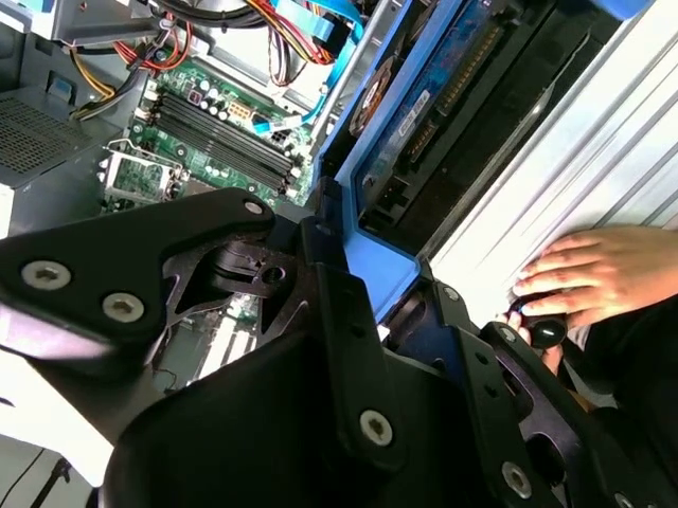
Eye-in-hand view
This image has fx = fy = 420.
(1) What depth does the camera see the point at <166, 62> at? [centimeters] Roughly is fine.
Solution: 34 centimeters.
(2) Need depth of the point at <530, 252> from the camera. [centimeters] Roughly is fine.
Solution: 46 centimeters.
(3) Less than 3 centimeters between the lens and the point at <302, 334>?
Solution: Nope.
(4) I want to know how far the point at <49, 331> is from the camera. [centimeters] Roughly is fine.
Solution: 6 centimeters.
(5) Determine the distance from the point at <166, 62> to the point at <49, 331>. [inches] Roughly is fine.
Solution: 14 inches.
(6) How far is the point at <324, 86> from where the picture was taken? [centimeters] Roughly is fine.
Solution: 31 centimeters.
